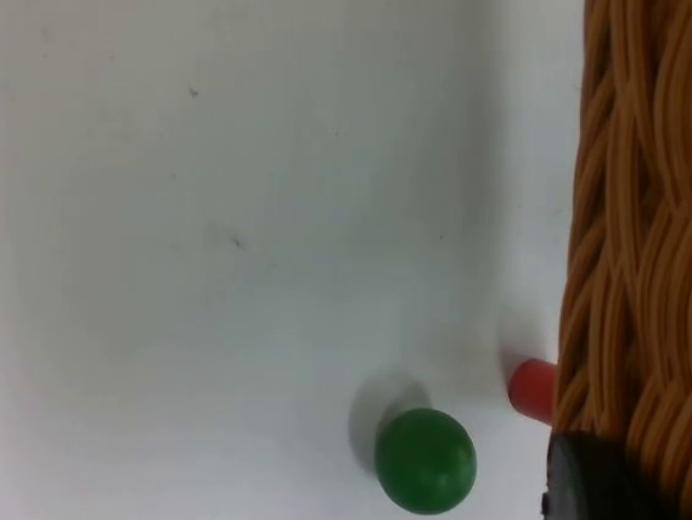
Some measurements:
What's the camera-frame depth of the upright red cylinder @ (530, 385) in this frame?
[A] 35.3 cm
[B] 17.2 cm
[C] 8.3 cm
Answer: [A] 35.3 cm
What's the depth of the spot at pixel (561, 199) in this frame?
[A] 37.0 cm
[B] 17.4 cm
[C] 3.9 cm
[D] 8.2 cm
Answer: [A] 37.0 cm
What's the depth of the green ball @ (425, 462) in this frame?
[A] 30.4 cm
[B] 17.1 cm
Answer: [A] 30.4 cm
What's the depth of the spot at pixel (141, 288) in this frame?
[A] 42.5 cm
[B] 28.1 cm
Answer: [B] 28.1 cm
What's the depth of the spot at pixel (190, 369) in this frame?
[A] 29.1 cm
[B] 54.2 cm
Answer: [A] 29.1 cm
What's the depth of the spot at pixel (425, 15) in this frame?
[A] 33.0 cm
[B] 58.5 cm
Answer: [A] 33.0 cm
